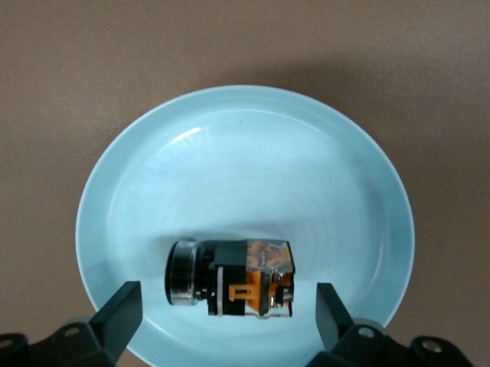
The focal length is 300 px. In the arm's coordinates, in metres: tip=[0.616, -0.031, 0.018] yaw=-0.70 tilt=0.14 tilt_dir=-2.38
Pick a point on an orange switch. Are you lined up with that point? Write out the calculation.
Orange switch: at (233, 279)
Going straight down, the gripper lands at: (228, 298)
Offset right in the picture ≈ 0.004 m
Offset up in the picture ≈ 0.019 m
Picture right, in the arm's axes = (cos(yaw), sin(yaw)) = (cos(-0.70), sin(-0.70)) = (0.765, -0.644)
Picture up, in the arm's axes = (-sin(yaw), cos(yaw)) = (0.644, 0.765)
Move = offset right × picture right + offset up × picture up = 0.004 × (0.765, -0.644) + 0.019 × (0.644, 0.765) = (0.015, 0.012) m
New position = tip + move = (0.616, -0.031) + (0.015, 0.012) = (0.631, -0.019) m
Length of the move = √(0.015² + 0.012²) = 0.019 m
Lined up (within 0.02 m)? 0.019 < 0.02, so yes
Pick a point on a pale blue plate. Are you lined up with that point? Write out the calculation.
Pale blue plate: at (138, 176)
Going straight down, the gripper lands at: (228, 298)
Offset right in the picture ≈ -0.050 m
Offset up in the picture ≈ 0.067 m
Picture right, in the arm's axes = (cos(yaw), sin(yaw)) = (cos(-0.70), sin(-0.70)) = (0.765, -0.644)
Picture up, in the arm's axes = (-sin(yaw), cos(yaw)) = (0.644, 0.765)
Move = offset right × picture right + offset up × picture up = -0.050 × (0.765, -0.644) + 0.067 × (0.644, 0.765) = (0.005, 0.083) m
New position = tip + move = (0.616, -0.031) + (0.005, 0.083) = (0.621, 0.052) m
Length of the move = √(0.005² + 0.083²) = 0.083 m
Lined up (within 0.02 m)? 0.083 ≥ 0.02, so no
